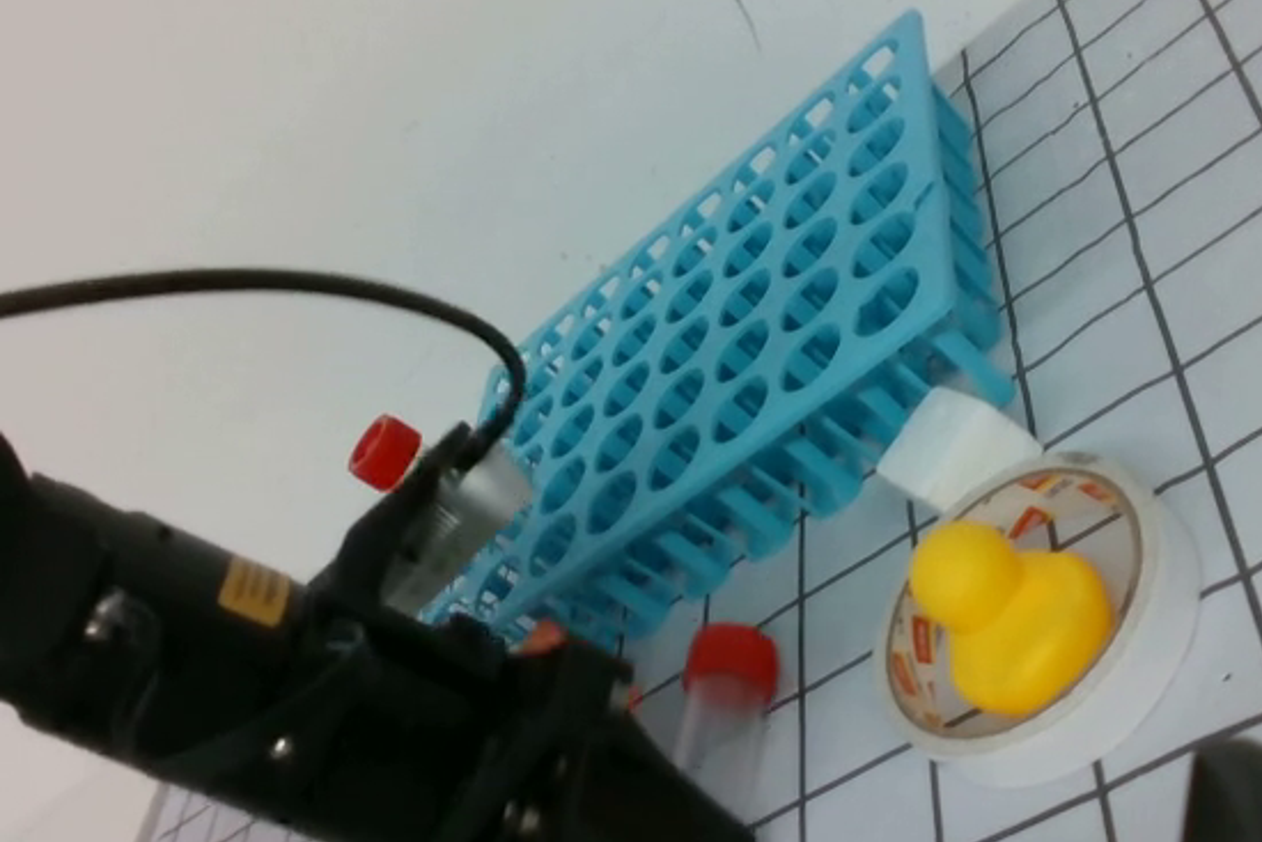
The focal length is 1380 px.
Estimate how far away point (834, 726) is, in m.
0.40
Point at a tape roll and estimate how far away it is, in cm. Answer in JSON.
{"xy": [1079, 501], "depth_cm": 37.0}
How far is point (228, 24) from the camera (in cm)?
63.5
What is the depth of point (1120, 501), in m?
0.35
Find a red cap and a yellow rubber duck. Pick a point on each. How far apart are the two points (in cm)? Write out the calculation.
Red cap: at (391, 443), depth ≈ 51.5 cm
Yellow rubber duck: at (1026, 616), depth ≈ 33.6 cm
Offset in the image plane ≈ 20.1 cm
Depth offset = 51.5 - 33.6 = 17.9 cm
Total distance = √(offset in the image plane² + depth offset²) = √(20.1² + 17.9²) = 26.9 cm
